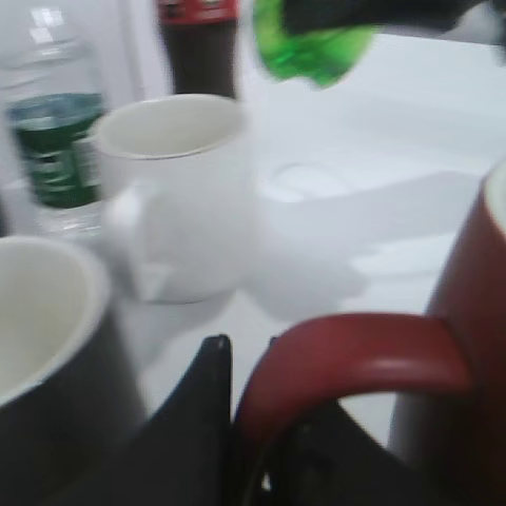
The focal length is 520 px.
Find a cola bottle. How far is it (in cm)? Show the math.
Pixel: (200, 42)
Opposite edges: (164, 49), (235, 49)
Apparent span = 235 - 164 = 71 px
Actual span ~ 5.0 cm
Depth = focal length * actual span / apparent span = 520 * 5.0 / 71 = 36.6 cm
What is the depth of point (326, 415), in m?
0.083
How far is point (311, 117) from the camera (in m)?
0.482
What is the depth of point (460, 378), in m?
0.073
